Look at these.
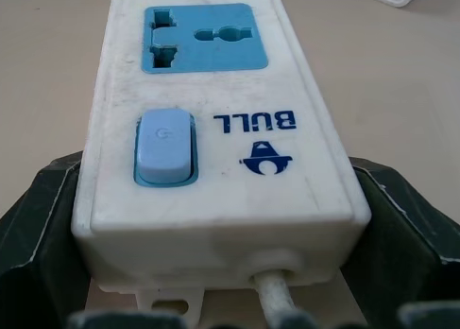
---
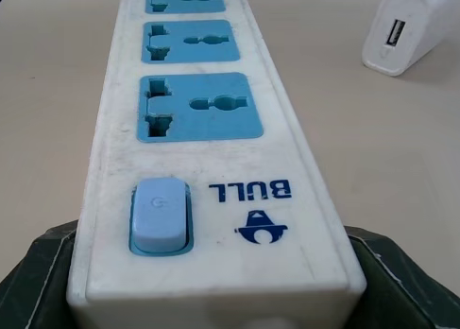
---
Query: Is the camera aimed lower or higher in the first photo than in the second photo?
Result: lower
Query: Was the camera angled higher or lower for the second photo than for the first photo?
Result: higher
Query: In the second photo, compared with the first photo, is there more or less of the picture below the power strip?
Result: less
